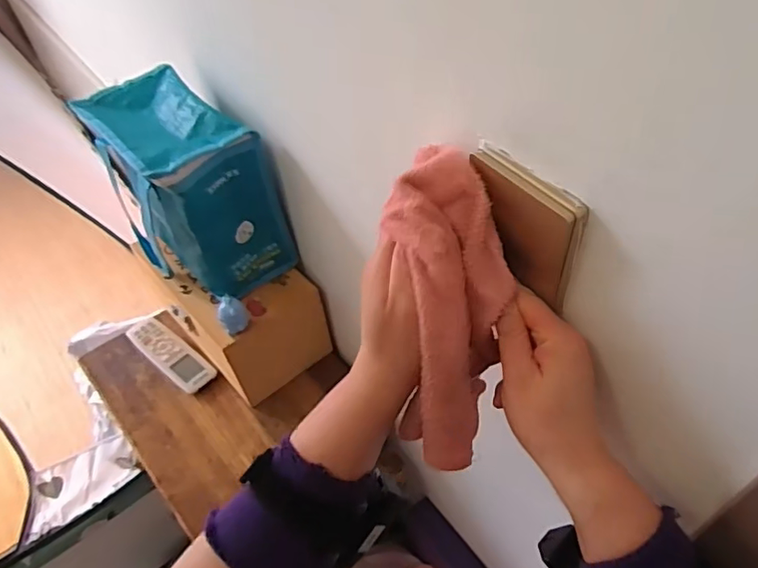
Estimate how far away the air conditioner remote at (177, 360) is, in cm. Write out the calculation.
Edge pixels: (136, 322), (206, 385)
Actual size ≈ 14.4 cm
Apparent size = √((206 − 136)² + (385 − 322)²) = 94 px
Focal length ≈ 550 px
Distance = focal length × actual size / apparent size = 550 × 14.4 / 94 = 84.3 cm
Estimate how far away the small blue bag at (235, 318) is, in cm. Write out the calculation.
Edge pixels: (232, 296), (232, 336)
Actual size ≈ 5.1 cm
Apparent size = 336 − 296 = 40 px
Distance = focal length × actual size / apparent size = 550 × 5.1 / 40 = 70.1 cm
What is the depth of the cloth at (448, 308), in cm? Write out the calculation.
Edge pixels: (438, 145), (467, 466)
Actual size ≈ 20.8 cm
Apparent size = √((467 − 438)² + (466 − 145)²) = 322 px
Distance = focal length × actual size / apparent size = 550 × 20.8 / 322 = 35.5 cm
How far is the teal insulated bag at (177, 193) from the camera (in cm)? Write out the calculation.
Edge pixels: (137, 76), (249, 293)
Actual size ≈ 31.2 cm
Apparent size = √((249 − 137)² + (293 − 76)²) = 244 px
Distance = focal length × actual size / apparent size = 550 × 31.2 / 244 = 70.3 cm
